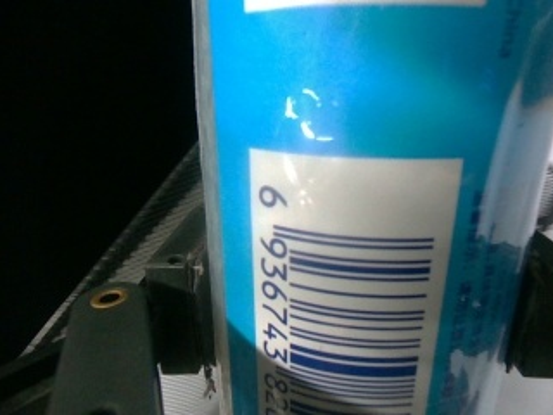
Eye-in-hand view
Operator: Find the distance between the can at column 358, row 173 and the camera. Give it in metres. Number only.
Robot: 0.050
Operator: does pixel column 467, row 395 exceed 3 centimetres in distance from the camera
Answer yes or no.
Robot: Yes.
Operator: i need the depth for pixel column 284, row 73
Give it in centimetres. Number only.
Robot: 5.0
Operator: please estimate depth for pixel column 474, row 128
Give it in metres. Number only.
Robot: 0.048
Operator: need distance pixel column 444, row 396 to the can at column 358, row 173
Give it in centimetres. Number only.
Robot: 4.4
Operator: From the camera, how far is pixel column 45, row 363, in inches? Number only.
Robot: 2.7
